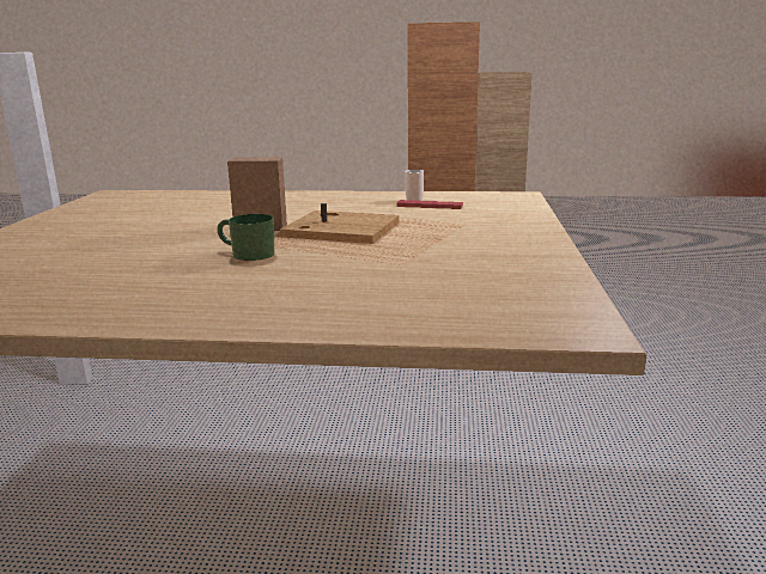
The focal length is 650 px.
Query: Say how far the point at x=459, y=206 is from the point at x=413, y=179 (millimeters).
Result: 135 mm
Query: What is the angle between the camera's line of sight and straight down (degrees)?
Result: 70 deg
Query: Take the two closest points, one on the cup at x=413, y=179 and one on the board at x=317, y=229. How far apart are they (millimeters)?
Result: 199 mm
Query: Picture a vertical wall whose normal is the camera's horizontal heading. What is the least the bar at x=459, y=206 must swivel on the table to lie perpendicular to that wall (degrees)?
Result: 76 deg
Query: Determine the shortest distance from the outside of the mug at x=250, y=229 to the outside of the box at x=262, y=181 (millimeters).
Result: 132 mm
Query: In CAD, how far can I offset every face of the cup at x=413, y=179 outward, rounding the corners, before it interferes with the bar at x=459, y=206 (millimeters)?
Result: 18 mm
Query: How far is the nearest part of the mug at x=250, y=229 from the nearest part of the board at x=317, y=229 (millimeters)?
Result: 84 mm
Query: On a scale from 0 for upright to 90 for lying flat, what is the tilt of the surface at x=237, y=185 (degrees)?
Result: 0 deg
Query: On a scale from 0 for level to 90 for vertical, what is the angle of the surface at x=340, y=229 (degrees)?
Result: 2 deg
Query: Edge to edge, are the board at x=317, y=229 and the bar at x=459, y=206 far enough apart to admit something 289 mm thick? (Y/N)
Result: N
